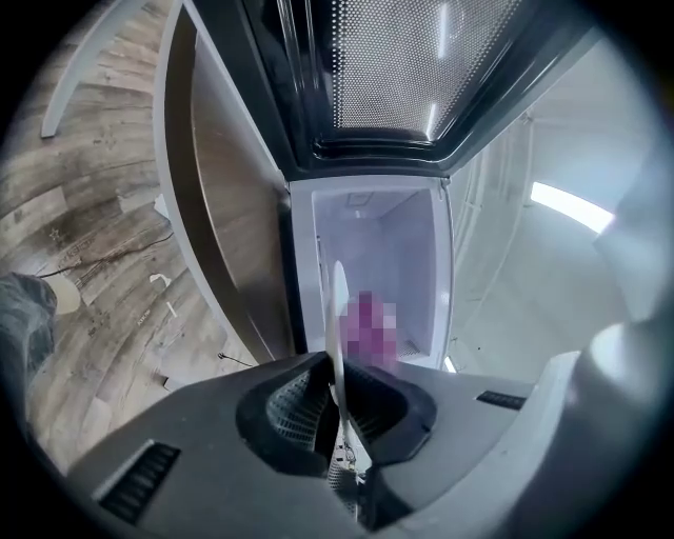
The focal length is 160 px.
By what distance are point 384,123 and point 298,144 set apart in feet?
0.292

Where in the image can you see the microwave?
(390, 75)

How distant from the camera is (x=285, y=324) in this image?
199mm

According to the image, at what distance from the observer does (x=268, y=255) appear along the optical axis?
0.542 feet

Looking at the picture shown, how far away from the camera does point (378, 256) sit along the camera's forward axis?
18.51 inches

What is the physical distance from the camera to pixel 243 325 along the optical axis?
12.1 cm

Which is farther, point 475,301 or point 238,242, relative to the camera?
point 475,301

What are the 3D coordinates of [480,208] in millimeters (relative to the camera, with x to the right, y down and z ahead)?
(1954, -816, 1660)

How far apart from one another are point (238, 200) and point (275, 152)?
0.068 metres

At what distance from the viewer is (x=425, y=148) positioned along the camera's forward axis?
0.476ft

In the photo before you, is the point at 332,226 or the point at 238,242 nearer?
the point at 238,242

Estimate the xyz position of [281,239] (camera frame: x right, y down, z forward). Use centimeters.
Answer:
(-7.6, -4.0, 21.0)

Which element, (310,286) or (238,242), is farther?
(310,286)

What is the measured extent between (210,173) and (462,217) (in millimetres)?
2836

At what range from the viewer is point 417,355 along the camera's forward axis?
0.242 metres

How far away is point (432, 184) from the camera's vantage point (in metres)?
0.201

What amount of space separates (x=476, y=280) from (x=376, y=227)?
10.012ft

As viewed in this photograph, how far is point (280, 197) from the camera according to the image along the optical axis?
0.200 metres
